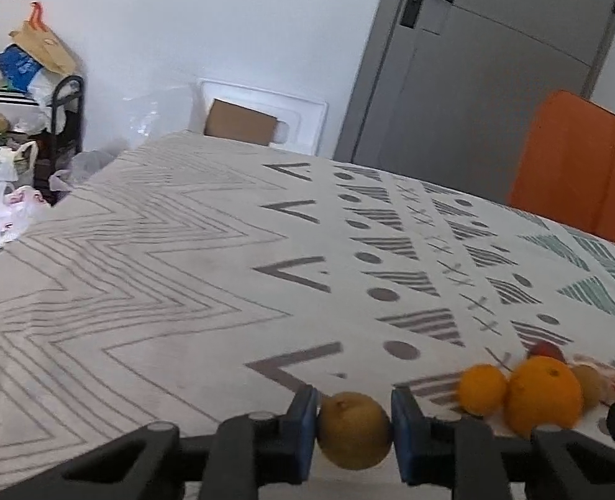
the point at <103, 164> farther than the brownish-yellow round fruit at <354, 430> by:
1.31 m
the rack at <8, 122> z distance from camera:
1.38 m
the point at <60, 190> distance from viewpoint:
1.41 m
the point at <142, 85> depth from viewpoint:
1.54 m
how much farther the point at <68, 149> is than the point at <514, 329>:
1.28 m
greater camera distance (the point at <568, 189>, the point at <21, 78>):
The point at <21, 78>
